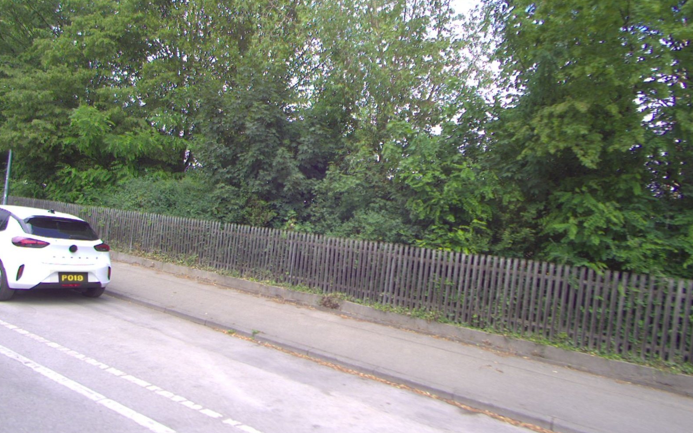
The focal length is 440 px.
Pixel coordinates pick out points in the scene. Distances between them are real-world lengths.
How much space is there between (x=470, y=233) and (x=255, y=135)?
5.14 m

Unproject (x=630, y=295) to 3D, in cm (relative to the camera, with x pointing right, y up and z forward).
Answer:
(417, -113, 661)

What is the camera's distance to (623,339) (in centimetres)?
648

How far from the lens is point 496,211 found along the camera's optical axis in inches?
312

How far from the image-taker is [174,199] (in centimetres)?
1224

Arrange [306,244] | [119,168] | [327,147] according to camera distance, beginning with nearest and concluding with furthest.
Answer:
[306,244] → [327,147] → [119,168]

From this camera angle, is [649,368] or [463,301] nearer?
[649,368]

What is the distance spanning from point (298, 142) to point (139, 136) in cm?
597

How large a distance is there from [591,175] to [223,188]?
8302 millimetres

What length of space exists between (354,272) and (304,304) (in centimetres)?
126

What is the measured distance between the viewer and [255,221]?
10801mm

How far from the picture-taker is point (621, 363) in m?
6.38

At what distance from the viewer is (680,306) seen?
629cm

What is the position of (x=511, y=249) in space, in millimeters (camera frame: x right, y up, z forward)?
(2979, -596, 8082)

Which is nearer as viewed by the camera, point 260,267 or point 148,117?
point 260,267

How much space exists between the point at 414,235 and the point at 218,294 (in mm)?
4264

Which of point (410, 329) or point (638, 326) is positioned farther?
point (410, 329)

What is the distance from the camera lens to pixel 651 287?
642 cm

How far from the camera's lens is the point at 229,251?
10.3 m

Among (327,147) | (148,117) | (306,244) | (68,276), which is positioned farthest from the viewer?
(148,117)

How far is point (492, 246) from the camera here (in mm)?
8296

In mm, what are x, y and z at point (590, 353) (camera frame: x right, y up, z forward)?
(3656, -1984, 6636)

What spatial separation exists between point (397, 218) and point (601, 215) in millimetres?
3721
